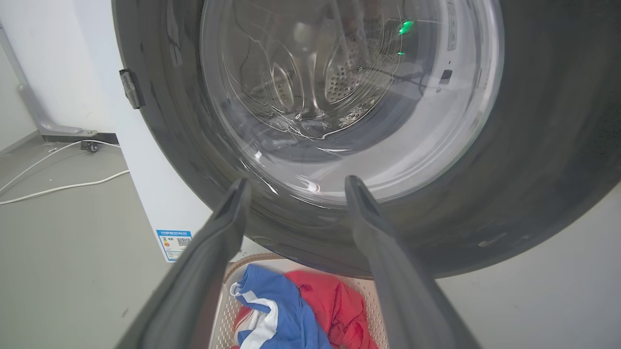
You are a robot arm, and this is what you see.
Q1. Estimate, in the real 3D scene, the distance from the point at (56, 70) to the point at (271, 267). (Unit: mm)
A1. 1030 millimetres

Q2. Which sits in front relative to the camera, the point at (112, 269) or the point at (56, 70)?
A2. the point at (112, 269)

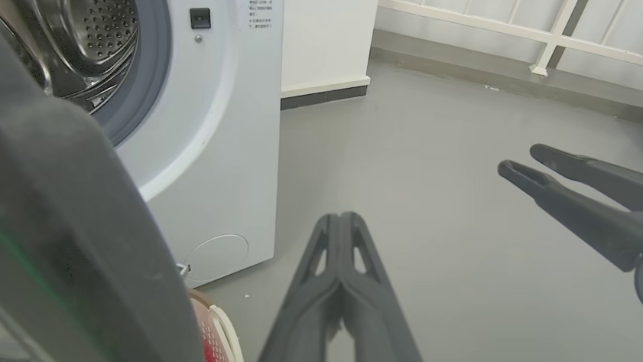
Q3. Estimate, in the real 3D scene, the distance from the point at (233, 164) to the point at (547, 361). (Unit: mm)
A3. 653 millimetres

Q4. Which sits in front relative to the camera, the point at (200, 48) or the point at (638, 317)?
A4. the point at (200, 48)

